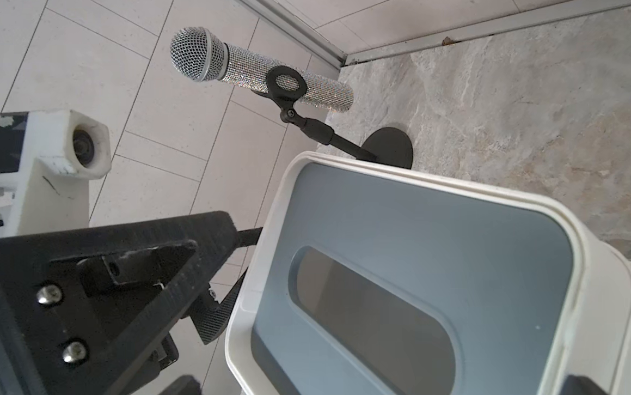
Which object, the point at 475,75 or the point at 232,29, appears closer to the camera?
the point at 475,75

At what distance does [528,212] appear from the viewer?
0.104 meters

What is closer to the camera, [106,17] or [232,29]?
[106,17]

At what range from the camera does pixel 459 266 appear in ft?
0.422

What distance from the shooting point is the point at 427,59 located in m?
0.554

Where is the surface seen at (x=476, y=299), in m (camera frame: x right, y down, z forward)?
(0.056, 0.033, 0.121)

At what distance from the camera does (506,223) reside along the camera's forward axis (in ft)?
0.370

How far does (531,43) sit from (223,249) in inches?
16.83

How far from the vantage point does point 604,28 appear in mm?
341

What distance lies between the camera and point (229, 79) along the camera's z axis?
1.380 ft

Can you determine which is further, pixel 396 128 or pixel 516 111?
pixel 396 128

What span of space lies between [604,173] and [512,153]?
0.334 feet

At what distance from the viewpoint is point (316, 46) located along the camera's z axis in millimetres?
749

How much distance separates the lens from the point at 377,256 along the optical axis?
0.166 m

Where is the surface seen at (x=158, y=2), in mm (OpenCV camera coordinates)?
(-244, -292, 633)

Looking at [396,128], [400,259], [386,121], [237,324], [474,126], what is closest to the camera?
[400,259]

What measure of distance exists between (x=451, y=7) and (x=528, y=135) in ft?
0.732

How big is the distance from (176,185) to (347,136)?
0.308 meters

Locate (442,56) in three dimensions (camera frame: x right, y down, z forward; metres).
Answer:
(0.195, -0.200, 0.527)

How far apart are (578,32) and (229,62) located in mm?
390

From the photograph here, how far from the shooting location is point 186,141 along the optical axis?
69.0 centimetres

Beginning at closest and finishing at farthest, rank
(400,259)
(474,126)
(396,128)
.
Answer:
(400,259) → (474,126) → (396,128)

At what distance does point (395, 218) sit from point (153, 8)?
62.5 centimetres
